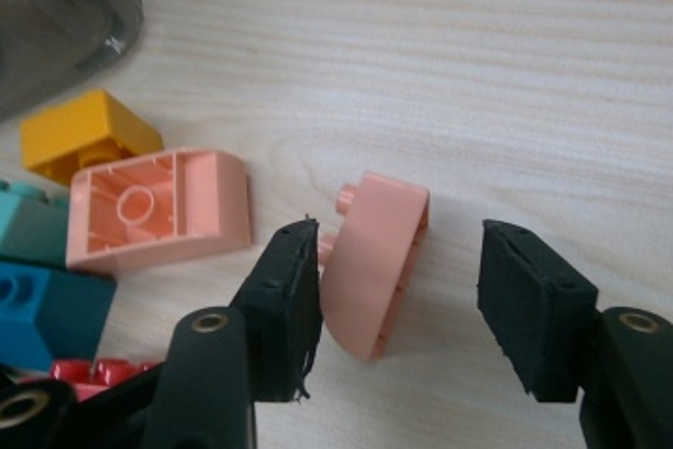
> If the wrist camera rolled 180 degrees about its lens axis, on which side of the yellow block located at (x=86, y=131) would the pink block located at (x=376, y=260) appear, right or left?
left
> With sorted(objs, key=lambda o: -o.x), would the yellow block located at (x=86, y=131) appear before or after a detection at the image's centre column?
after
